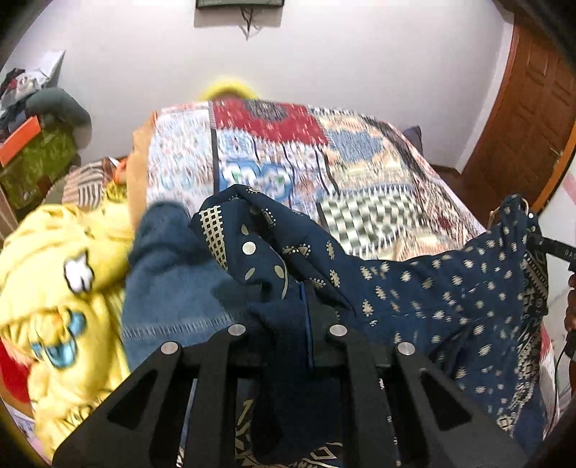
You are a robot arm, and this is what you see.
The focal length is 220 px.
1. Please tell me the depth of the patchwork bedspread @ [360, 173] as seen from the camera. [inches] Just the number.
15.1
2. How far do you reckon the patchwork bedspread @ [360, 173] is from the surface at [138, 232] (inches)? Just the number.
14.7
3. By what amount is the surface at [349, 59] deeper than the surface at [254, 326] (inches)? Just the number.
32.1
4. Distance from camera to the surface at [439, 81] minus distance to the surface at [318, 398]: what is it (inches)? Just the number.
36.5
